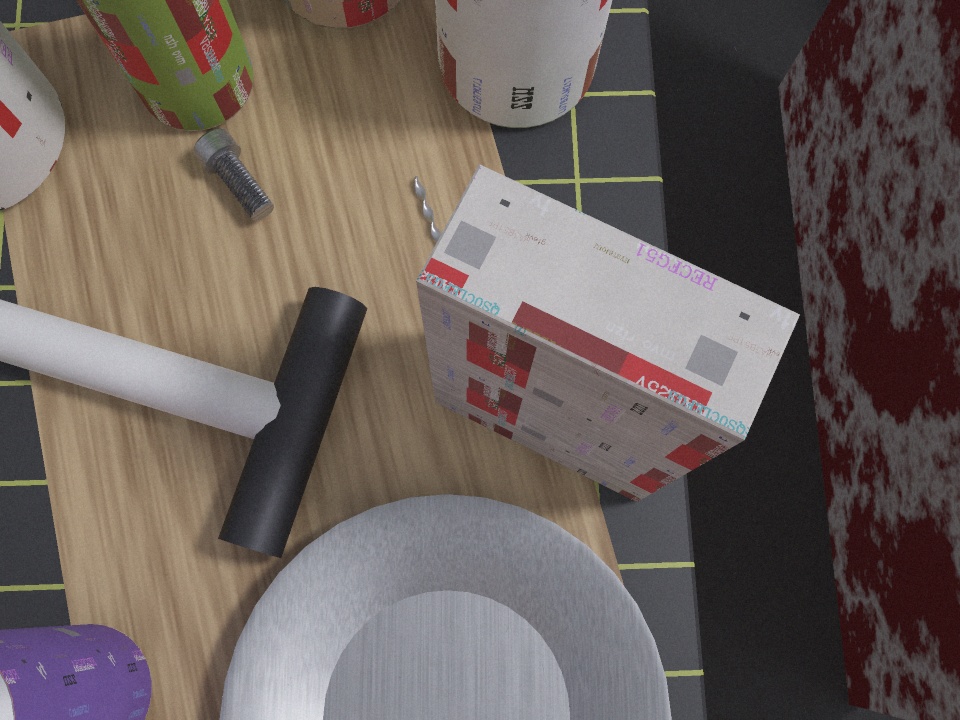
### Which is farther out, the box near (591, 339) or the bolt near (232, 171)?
The bolt.

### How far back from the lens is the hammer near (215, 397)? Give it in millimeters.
407 mm.

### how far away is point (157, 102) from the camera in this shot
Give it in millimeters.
I'd estimate 434 mm.

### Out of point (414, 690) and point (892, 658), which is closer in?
It's point (414, 690).

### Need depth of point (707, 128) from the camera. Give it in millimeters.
Depth: 1348 mm.

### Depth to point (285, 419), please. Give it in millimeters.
Roughly 404 mm from the viewpoint.

